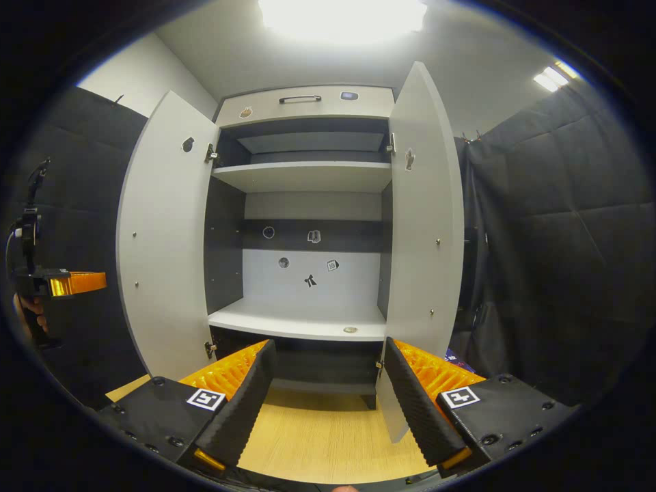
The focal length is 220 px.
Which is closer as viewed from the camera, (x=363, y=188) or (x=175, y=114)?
(x=175, y=114)

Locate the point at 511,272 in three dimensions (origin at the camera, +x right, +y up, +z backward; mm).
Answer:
(795, -126, -700)

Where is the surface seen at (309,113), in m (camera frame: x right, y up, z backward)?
(-0.046, 0.373, -0.453)

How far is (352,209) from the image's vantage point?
0.73m

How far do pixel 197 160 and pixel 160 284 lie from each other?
13.12 inches

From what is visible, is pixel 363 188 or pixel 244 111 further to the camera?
pixel 363 188

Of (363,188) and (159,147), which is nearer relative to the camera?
(159,147)

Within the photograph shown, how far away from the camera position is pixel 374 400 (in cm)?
51.8

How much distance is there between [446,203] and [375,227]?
510 millimetres

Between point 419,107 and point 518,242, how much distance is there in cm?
78.7

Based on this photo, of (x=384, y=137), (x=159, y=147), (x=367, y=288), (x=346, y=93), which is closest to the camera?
(x=159, y=147)

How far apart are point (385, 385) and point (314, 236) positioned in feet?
1.83

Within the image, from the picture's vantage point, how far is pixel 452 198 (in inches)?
7.94

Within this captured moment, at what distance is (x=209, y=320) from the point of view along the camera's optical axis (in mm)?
485

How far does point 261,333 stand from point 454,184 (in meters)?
0.51

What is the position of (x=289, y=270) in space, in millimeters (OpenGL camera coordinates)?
(-133, -95, -745)

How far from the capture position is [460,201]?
0.20 meters

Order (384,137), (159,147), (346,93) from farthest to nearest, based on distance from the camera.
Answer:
(384,137) → (346,93) → (159,147)

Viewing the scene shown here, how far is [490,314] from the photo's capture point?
823 millimetres

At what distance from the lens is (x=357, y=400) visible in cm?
55.0

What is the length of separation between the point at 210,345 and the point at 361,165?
2.135 ft

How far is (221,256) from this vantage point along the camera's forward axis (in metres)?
0.59

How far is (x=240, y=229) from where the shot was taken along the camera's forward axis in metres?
0.71
